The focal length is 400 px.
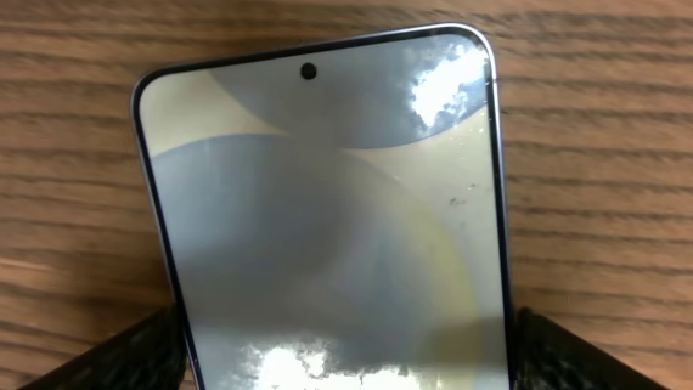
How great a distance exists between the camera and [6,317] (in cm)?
9.7

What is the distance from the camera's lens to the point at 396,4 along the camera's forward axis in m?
0.085

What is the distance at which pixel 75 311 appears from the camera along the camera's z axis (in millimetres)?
97

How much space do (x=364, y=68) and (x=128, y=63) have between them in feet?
0.170

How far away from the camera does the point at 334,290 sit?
0.095 metres

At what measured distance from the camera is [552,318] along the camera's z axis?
10.0 cm

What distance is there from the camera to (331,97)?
87mm

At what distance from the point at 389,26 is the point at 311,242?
0.052 m

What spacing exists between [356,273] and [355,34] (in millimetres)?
55

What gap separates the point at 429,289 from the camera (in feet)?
0.310

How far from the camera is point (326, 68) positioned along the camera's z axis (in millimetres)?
87

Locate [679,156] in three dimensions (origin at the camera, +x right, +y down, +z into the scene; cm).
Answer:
(8.0, -0.9, 9.3)

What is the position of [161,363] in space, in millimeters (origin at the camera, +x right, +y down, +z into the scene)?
(-40, 36, 85)

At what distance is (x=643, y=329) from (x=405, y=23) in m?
0.099

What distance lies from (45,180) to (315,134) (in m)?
0.063

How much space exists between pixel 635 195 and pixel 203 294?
107mm

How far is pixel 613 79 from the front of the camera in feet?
0.293

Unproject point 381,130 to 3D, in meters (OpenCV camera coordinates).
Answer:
(0.008, -0.014, 0.088)
